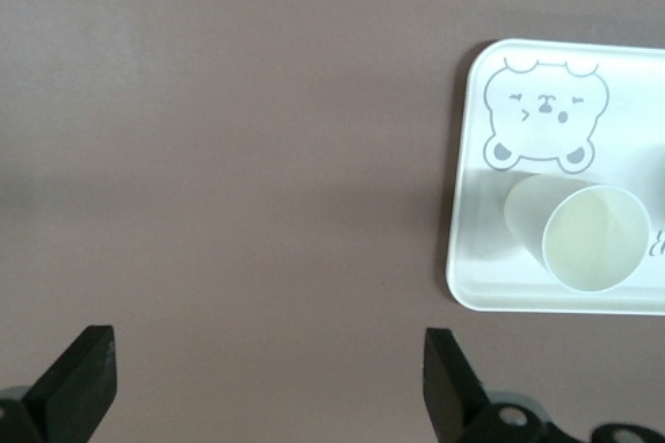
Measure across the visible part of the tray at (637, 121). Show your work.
Real size ≈ 22.4 cm
Edge pixels: (588, 311), (595, 44)
Size in pixels = √((595 - 588)² + (311 - 44)²) = 267 px
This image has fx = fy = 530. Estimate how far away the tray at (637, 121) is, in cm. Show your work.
Distance = focal length · real size / size in pixels = 530 · 22.4 / 267 = 44.5 cm
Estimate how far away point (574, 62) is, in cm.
41.3
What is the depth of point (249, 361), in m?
0.444
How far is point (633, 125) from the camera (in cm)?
42.5
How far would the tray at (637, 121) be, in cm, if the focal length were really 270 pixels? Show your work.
Distance = focal length · real size / size in pixels = 270 · 22.4 / 267 = 22.7 cm
